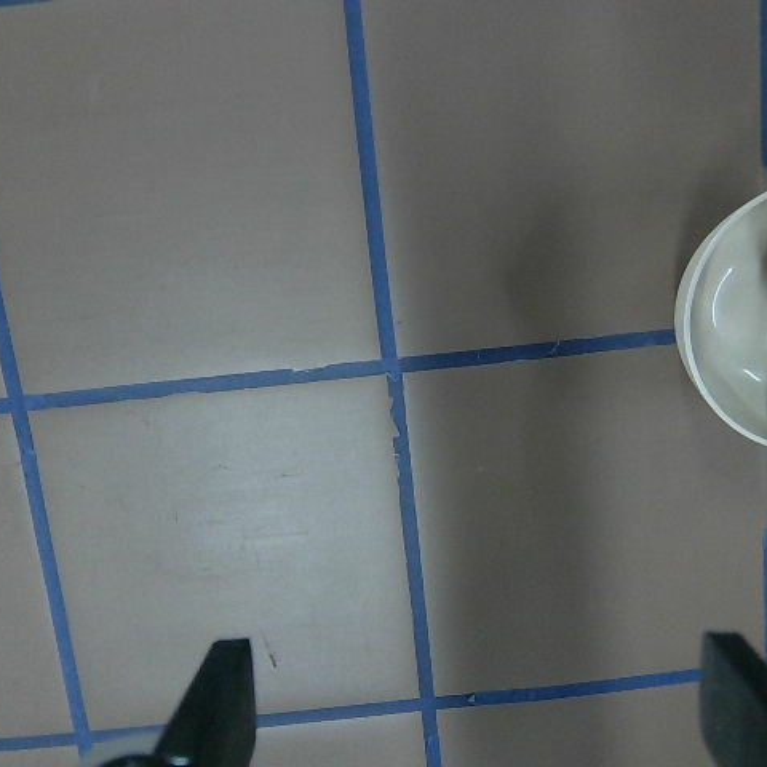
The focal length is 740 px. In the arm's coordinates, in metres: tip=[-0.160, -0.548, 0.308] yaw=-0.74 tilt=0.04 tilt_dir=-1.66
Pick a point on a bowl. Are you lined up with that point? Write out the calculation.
Bowl: pixel (727, 283)
Where the gripper would land: (425, 404)
Error right in the picture ≈ 0.187 m
Error up in the picture ≈ 0.074 m
Picture right, in the arm's axes = (cos(yaw), sin(yaw)) = (cos(-0.74), sin(-0.74)) = (0.738, -0.674)
Picture up, in the arm's axes = (-sin(yaw), cos(yaw)) = (0.674, 0.738)
Move = error right × picture right + error up × picture up = 0.187 × (0.738, -0.674) + 0.074 × (0.674, 0.738) = (0.188, -0.071) m
Goal = tip + move = (-0.160, -0.548) + (0.188, -0.071) = (0.028, -0.619) m
Distance to move = √(0.188² + (-0.071)²) = 0.201 m
Lined up (within 0.02 m)? 0.201 ≥ 0.02, so no
